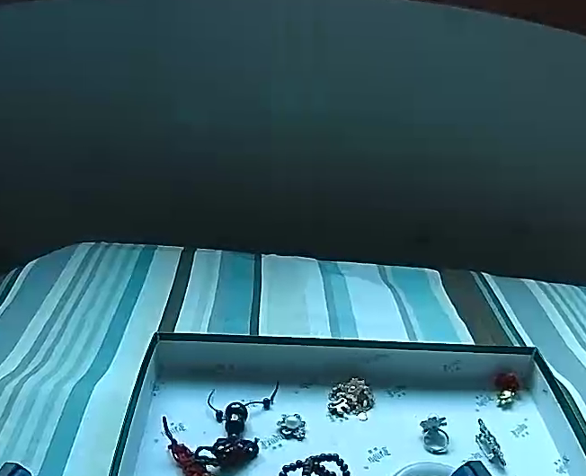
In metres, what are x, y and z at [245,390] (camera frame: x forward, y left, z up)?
(0.426, 0.037, -0.120)

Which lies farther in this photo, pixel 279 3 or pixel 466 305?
pixel 279 3

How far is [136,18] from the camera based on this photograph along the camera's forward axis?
0.755 m

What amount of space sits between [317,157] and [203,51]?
0.237 meters

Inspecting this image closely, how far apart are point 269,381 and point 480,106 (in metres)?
0.595

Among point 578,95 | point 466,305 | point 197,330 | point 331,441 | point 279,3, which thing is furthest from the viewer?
point 578,95

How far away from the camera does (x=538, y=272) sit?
3.085 feet

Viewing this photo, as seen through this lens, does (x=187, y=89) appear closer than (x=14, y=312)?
No

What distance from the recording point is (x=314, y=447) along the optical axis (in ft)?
1.225

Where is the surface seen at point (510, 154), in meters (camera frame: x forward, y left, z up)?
(0.853, -0.356, 0.146)

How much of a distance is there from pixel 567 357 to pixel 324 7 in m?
0.567

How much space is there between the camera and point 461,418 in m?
0.411

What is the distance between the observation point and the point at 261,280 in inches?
24.16

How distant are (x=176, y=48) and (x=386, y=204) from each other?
40.4 centimetres

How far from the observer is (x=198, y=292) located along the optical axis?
591 millimetres

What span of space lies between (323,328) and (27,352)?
282 millimetres

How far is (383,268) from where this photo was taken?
0.660 meters

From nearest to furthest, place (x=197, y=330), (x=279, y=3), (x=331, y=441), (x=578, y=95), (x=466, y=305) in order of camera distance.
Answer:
1. (x=331, y=441)
2. (x=197, y=330)
3. (x=466, y=305)
4. (x=279, y=3)
5. (x=578, y=95)

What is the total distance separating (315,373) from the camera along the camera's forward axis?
0.444 meters

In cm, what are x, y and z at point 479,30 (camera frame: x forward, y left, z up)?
(77.6, -28.7, 32.3)

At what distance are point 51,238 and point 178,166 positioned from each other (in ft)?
0.853

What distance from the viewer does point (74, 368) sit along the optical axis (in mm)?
449

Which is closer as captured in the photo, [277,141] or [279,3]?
[279,3]
